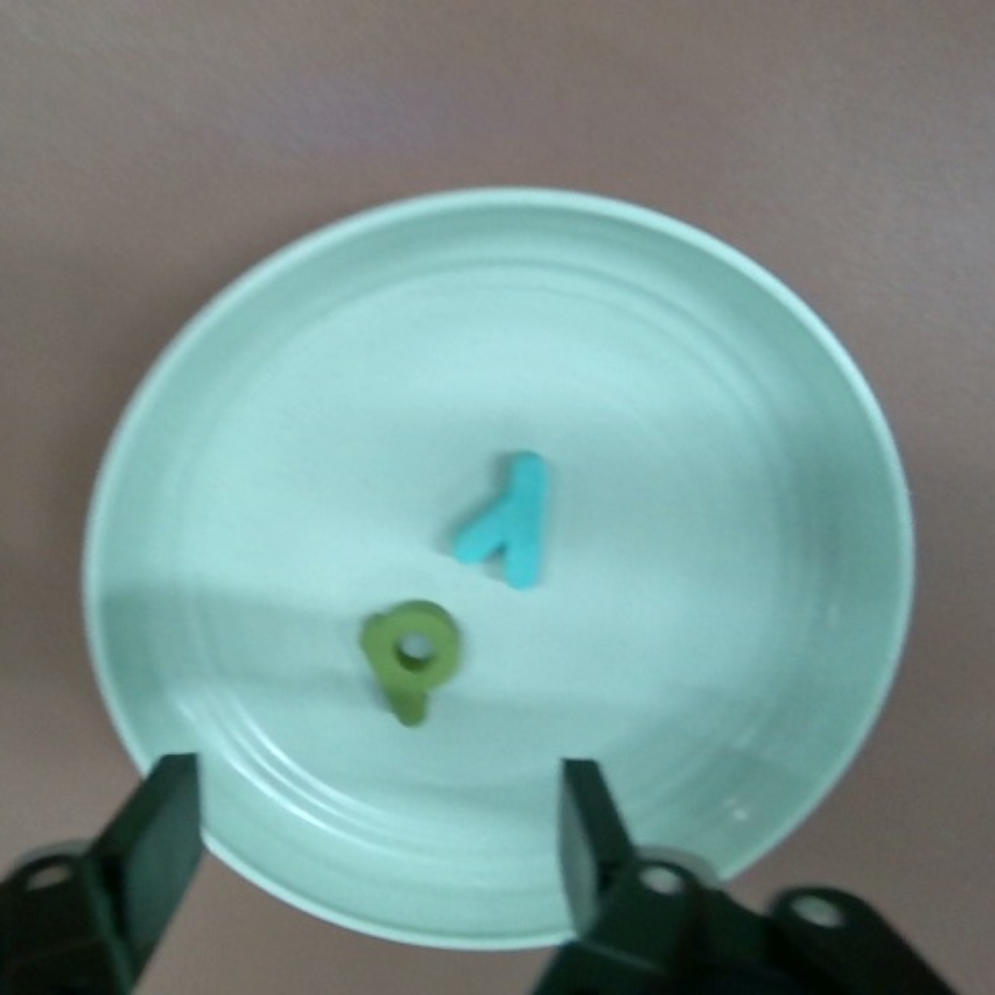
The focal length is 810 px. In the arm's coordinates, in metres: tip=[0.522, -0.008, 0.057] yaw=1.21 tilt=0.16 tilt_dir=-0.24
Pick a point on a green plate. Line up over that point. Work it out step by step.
Green plate: pixel (703, 643)
Where the gripper would land: (391, 669)
Error right in the image ~ 0.086 m
Error up in the image ~ 0.004 m
Image right, in the arm's axes = (cos(yaw), sin(yaw)) = (cos(1.21), sin(1.21)) = (0.353, 0.936)
Image up, in the arm's axes = (-sin(yaw), cos(yaw)) = (-0.936, 0.353)
Move = error right * image right + error up * image up = 0.086 * (0.353, 0.936) + 0.004 * (-0.936, 0.353) = (0.027, 0.082) m
New position = tip + move = (0.522, -0.008) + (0.027, 0.082) = (0.549, 0.074) m
Length of the move = sqrt(0.027**2 + 0.082**2) = 0.086 m
Lined up before moving (within 0.02 m)? 0.086 >= 0.02, so no
